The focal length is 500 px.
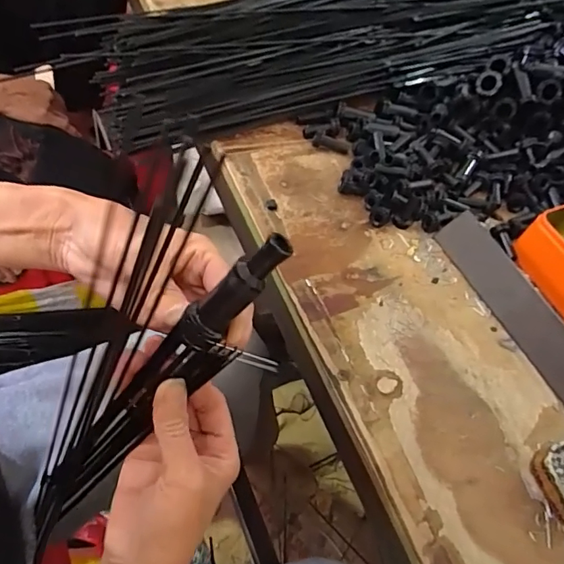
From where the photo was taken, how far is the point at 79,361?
45.0cm

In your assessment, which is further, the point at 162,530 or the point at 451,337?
the point at 451,337

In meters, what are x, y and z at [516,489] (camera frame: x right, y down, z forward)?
(0.175, 0.156, 0.368)

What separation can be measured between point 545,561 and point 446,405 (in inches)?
4.96

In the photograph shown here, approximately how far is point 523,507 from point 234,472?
0.726ft

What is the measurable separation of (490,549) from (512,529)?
0.084 ft

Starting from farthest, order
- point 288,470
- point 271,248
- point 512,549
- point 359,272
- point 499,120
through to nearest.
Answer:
point 288,470
point 499,120
point 359,272
point 512,549
point 271,248

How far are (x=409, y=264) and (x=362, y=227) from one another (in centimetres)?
5.8

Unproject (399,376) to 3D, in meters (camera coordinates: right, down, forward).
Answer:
(0.095, 0.079, 0.407)

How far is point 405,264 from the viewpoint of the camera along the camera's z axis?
0.481 metres

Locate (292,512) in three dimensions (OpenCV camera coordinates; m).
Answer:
(0.023, 0.482, 0.982)

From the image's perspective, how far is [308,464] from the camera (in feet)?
3.368

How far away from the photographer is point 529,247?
49.9cm

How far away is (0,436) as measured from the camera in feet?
1.317

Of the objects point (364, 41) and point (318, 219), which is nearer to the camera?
point (318, 219)

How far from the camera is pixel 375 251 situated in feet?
1.590

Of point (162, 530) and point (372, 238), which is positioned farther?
point (372, 238)

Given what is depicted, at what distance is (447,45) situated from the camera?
25.07 inches

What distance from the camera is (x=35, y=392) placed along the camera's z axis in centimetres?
42.6

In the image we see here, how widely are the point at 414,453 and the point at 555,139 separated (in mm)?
395

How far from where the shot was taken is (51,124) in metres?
0.796

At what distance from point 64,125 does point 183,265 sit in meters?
0.624

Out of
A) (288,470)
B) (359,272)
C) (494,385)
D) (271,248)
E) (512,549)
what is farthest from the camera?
(288,470)
